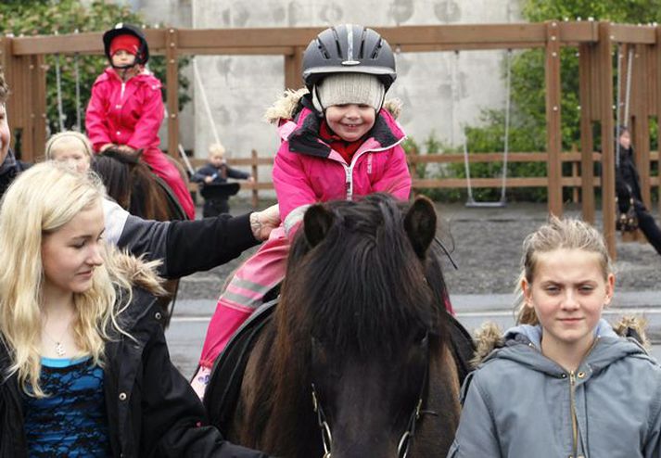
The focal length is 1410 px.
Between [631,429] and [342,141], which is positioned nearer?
[631,429]

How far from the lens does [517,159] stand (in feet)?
92.7

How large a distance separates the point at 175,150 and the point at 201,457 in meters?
14.9

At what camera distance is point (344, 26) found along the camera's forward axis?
6195 mm

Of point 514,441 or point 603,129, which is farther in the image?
point 603,129

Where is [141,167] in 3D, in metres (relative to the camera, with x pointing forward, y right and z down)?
(11.42, -1.53, -0.50)

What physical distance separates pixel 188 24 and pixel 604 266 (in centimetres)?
3123

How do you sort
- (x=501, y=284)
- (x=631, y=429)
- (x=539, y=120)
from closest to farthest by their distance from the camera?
(x=631, y=429), (x=501, y=284), (x=539, y=120)

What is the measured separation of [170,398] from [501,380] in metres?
1.03

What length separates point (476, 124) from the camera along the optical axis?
31.8 metres

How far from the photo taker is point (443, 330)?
4.79m

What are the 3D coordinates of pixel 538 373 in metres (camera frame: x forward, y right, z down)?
(4.35, 0.64, 0.44)

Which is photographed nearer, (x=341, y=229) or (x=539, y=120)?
(x=341, y=229)

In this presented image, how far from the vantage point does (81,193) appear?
14.0ft

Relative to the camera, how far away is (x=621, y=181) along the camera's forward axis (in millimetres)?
20094

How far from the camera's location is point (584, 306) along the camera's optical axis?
4305 mm

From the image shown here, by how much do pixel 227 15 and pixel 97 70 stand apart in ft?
11.2

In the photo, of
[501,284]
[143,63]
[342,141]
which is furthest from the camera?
[501,284]

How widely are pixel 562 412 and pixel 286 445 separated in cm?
107

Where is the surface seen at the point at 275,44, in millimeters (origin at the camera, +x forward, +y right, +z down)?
(19234, -744, -2515)

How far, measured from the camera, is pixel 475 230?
2542cm

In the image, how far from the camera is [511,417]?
169 inches

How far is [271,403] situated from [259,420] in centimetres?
11
